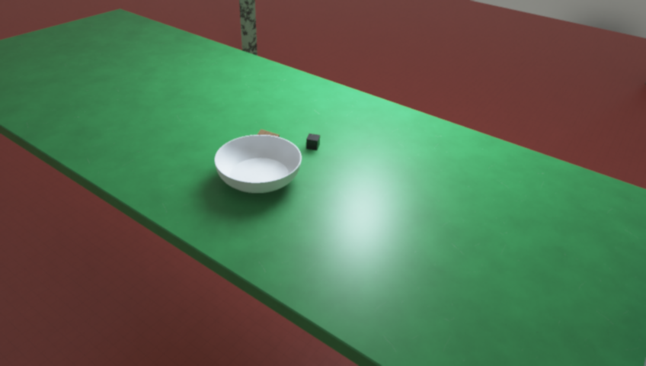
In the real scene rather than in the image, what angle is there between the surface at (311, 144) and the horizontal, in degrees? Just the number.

90

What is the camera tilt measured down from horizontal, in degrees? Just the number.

37

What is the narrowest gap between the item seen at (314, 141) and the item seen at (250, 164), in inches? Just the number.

2.4

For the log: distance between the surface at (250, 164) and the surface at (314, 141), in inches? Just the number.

5.7

